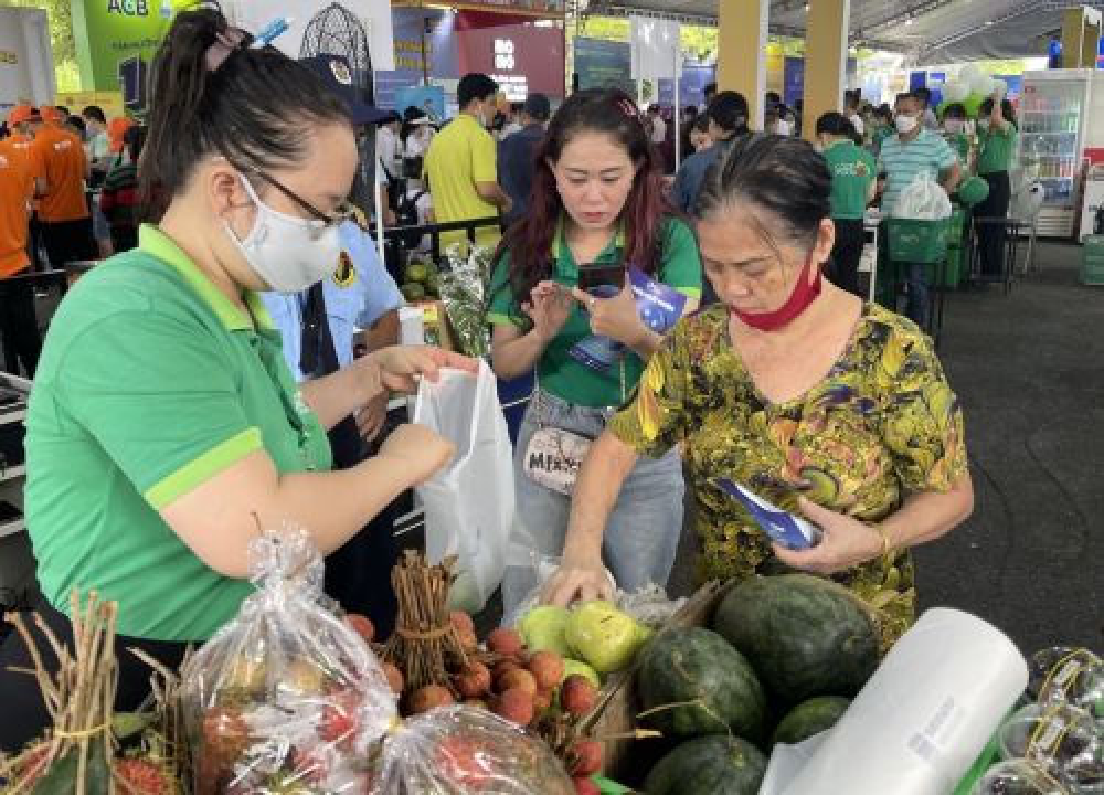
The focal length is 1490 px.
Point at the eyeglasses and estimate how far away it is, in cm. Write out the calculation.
Pixel: (305, 204)
Edge pixels: (230, 164), (354, 219)
Size in pixels = sqrt((354 - 230)**2 + (219 - 164)**2) = 136 px
True size ~ 16.9 cm
Depth = focal length * true size / size in pixels = 1490 * 16.9 / 136 = 185.2 cm
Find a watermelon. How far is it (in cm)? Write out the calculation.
Pixel: (800, 634)
Edge pixels: (720, 603), (877, 665)
Size in pixels = sqrt((877 - 720)**2 + (665 - 603)**2) = 169 px
True size ~ 21.1 cm
Depth = focal length * true size / size in pixels = 1490 * 21.1 / 169 = 186.0 cm
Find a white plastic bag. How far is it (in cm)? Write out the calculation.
Pixel: (469, 482)
Edge pixels: (462, 372), (475, 610)
Size in pixels = sqrt((475 - 462)**2 + (610 - 372)**2) = 238 px
True size ~ 39.3 cm
Depth = focal length * true size / size in pixels = 1490 * 39.3 / 238 = 246.0 cm
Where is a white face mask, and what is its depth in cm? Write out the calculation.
Pixel: (288, 248)
Edge pixels: (224, 221), (332, 270)
Size in pixels = sqrt((332 - 224)**2 + (270 - 221)**2) = 119 px
True size ~ 14.4 cm
Depth = focal length * true size / size in pixels = 1490 * 14.4 / 119 = 180.3 cm
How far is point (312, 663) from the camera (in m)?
1.435
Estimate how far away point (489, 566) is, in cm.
247.8
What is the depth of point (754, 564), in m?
2.213
